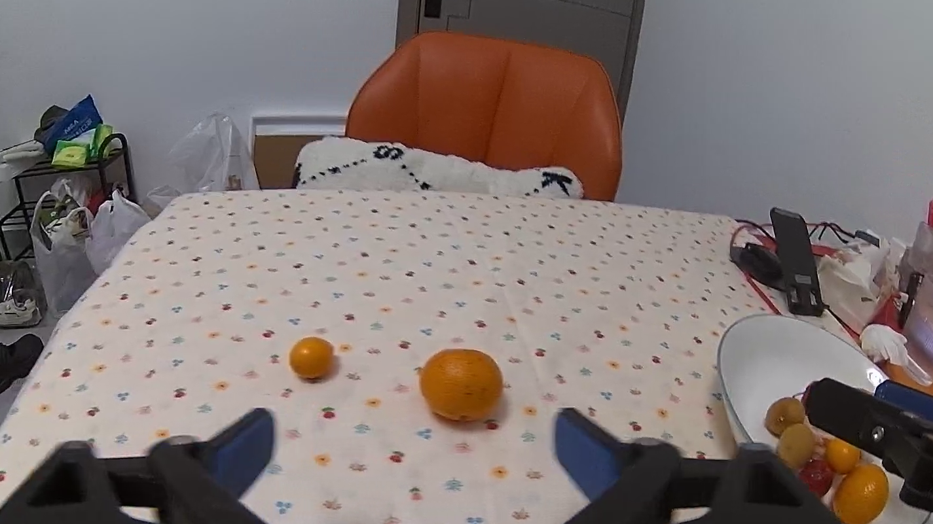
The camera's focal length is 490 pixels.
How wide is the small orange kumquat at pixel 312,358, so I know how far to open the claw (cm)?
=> 2.6 cm
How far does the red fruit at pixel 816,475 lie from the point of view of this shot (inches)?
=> 7.9 in
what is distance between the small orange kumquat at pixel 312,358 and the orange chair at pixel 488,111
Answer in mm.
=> 683 mm
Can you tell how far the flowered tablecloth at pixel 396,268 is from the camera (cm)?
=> 38.7 cm
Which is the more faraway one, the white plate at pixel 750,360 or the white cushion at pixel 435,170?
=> the white cushion
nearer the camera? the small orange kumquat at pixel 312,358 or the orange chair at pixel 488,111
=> the small orange kumquat
